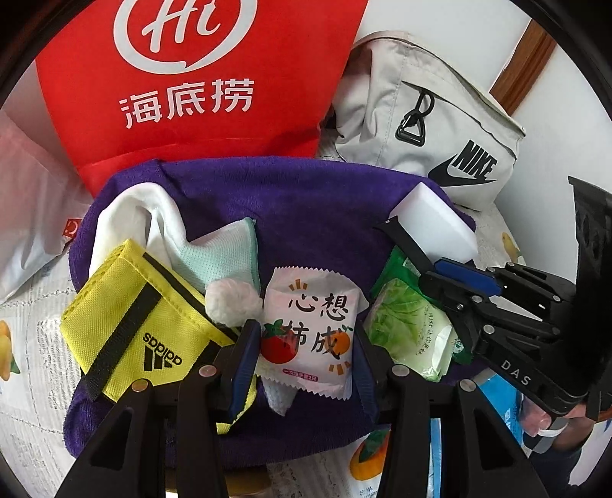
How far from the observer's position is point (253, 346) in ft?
0.326

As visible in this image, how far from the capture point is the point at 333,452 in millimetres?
128

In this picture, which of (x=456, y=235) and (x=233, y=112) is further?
(x=456, y=235)

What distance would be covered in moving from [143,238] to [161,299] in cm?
3.4

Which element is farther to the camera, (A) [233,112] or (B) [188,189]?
(B) [188,189]

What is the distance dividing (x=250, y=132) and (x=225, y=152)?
0.027 metres

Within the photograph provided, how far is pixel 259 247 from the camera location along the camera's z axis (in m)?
0.175

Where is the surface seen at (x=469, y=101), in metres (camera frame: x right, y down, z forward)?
(0.189, -0.185, 0.162)

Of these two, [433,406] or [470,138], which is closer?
[433,406]

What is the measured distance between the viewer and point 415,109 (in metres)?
0.178

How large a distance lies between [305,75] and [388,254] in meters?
0.161

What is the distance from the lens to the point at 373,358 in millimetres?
84

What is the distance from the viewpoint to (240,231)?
16.0 cm

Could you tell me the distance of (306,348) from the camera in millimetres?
106

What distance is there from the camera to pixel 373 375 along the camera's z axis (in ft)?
0.243

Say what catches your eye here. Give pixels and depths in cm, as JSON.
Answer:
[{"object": "purple towel", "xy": [314, 207], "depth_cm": 20.4}, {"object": "white pompom", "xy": [233, 300], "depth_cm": 11.7}, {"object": "mint cloth", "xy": [225, 253], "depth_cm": 13.7}, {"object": "white cloth", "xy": [125, 223], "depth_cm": 9.5}, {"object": "white snack packet", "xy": [309, 332], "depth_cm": 10.8}, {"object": "grey Nike bag", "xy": [433, 126], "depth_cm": 18.4}]

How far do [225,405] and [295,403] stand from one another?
8.3 cm

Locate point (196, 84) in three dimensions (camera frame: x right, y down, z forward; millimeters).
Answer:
(-68, -117, 105)
